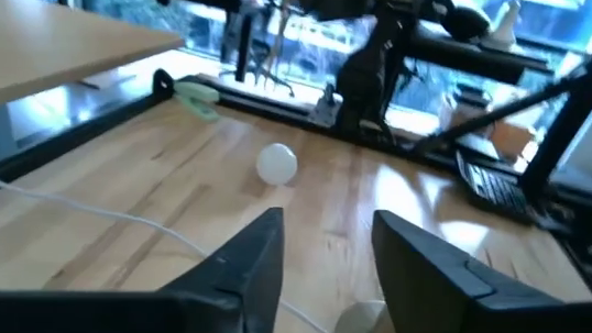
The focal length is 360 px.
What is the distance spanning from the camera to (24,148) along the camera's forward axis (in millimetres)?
426

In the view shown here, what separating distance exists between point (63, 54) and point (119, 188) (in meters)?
0.360

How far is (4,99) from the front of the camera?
46.4cm

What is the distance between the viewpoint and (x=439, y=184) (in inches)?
24.50

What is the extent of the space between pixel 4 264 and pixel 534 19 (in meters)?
3.336

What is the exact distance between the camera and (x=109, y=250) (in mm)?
334

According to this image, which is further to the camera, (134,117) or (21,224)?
(134,117)

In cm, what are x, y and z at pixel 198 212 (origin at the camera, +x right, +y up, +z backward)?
(-11.5, -5.5, -41.8)

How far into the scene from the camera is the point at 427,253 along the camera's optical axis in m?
0.075

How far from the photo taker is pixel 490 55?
878mm

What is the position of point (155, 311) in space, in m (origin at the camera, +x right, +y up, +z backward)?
(-0.014, -0.015, -0.035)

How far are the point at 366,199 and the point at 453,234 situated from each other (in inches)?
4.99

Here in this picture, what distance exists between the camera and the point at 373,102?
686 mm

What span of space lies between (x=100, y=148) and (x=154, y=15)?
2.453 m

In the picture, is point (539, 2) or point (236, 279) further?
point (539, 2)

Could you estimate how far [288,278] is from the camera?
1.185 feet

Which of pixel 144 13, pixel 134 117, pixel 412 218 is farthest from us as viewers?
pixel 144 13

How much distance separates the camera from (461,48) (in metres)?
0.890

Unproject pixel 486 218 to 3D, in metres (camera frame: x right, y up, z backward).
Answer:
(0.295, -0.080, -0.559)

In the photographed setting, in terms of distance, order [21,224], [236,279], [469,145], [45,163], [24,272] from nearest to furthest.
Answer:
1. [236,279]
2. [24,272]
3. [21,224]
4. [45,163]
5. [469,145]

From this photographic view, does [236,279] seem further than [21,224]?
No

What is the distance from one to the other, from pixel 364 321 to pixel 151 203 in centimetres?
26.5

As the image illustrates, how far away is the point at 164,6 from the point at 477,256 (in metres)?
2.448
